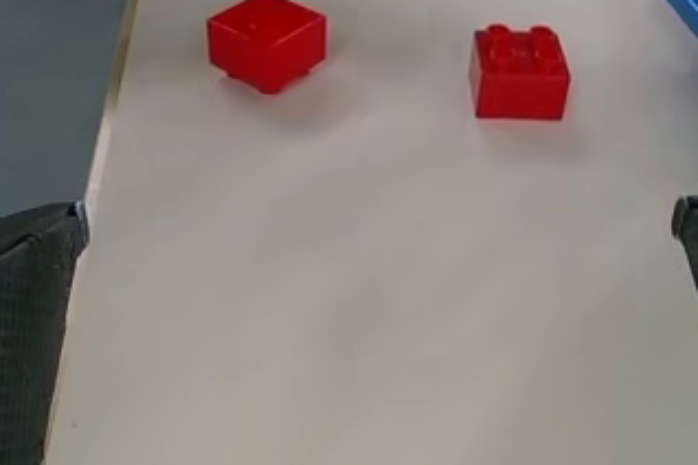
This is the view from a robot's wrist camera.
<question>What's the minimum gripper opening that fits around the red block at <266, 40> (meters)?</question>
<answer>Somewhere near 0.042 m.</answer>
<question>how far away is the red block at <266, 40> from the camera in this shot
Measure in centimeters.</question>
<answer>32.0 cm, roughly.</answer>
